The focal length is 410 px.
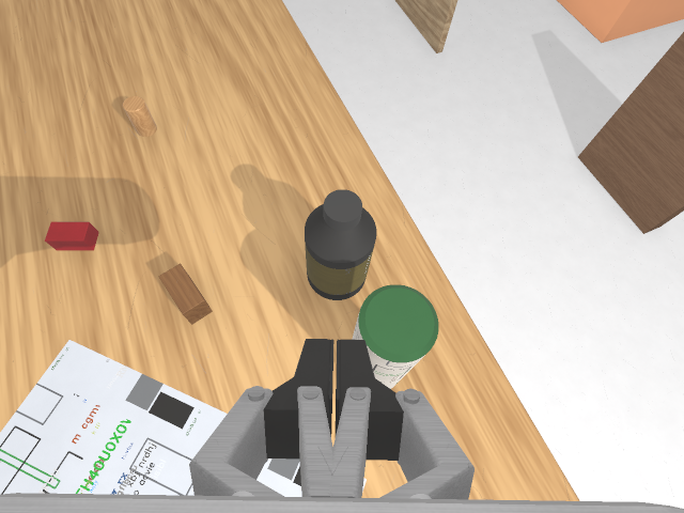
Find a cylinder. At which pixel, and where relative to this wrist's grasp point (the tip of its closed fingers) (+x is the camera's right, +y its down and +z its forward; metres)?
[140,115], offset (-0.226, -0.197, 0.318)

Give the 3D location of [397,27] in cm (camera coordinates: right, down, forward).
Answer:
(25.7, -107.1, 191.6)

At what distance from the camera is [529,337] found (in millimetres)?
1272

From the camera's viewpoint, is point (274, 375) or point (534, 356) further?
point (534, 356)

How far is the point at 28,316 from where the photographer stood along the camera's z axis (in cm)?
38.8

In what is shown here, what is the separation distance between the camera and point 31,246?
421mm

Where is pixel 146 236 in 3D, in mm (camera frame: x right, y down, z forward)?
(-206, -21, 433)

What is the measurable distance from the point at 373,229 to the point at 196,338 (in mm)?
197

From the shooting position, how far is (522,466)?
1.155 ft

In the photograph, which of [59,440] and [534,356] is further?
[534,356]

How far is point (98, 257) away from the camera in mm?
419

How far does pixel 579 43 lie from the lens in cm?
193.2

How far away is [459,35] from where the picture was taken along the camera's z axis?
1911 millimetres

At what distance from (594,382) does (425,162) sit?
91.4 cm

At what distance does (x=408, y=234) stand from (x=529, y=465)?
24.2 cm

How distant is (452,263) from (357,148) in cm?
95.3

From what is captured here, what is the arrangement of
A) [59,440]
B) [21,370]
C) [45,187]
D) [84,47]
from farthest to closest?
[84,47] → [45,187] → [21,370] → [59,440]

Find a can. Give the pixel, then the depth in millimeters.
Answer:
(397, 330), 262 millimeters

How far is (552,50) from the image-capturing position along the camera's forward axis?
1897 mm

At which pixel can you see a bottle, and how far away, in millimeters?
(339, 246), 327 millimeters

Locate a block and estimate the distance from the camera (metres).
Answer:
(185, 294), 0.373 metres
